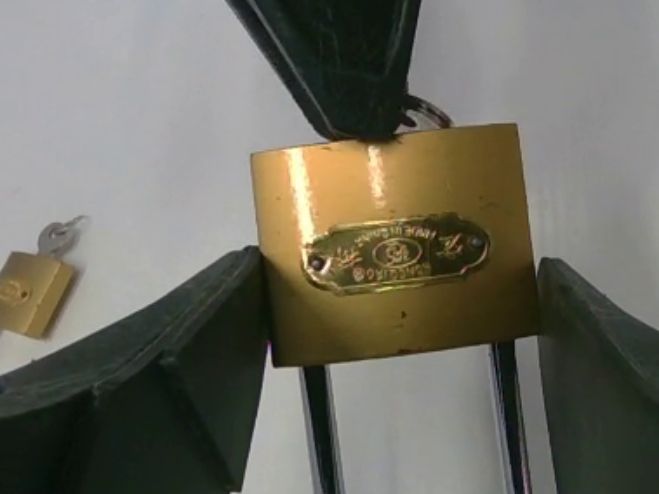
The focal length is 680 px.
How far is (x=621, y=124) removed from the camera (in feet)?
0.863

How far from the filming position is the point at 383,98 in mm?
129

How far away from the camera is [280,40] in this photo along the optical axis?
0.123 metres

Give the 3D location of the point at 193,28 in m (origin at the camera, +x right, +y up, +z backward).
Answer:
(-0.083, 0.135, -0.424)

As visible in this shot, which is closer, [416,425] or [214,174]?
[416,425]

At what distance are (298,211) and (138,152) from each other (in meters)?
0.283

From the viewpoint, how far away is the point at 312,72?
4.93 inches

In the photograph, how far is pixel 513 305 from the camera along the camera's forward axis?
137 millimetres

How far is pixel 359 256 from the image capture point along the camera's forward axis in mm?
137

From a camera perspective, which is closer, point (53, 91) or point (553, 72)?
point (553, 72)

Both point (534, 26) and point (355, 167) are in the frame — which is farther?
point (534, 26)

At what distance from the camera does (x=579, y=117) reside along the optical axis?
0.898 feet

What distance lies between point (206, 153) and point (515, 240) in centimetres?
26.3

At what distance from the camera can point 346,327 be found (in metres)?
0.139

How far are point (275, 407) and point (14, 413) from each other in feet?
0.744

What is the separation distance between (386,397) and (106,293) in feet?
0.552

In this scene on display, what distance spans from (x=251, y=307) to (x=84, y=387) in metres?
0.057

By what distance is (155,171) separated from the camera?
15.16 inches

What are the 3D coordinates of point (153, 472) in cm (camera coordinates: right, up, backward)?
(-2.2, -2.9, -9.5)

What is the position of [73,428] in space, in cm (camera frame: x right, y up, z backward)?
(-2.6, -1.8, -7.5)

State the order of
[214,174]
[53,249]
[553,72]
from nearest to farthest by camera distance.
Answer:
[553,72]
[214,174]
[53,249]

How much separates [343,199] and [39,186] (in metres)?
0.340

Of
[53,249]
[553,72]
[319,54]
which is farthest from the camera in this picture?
[53,249]
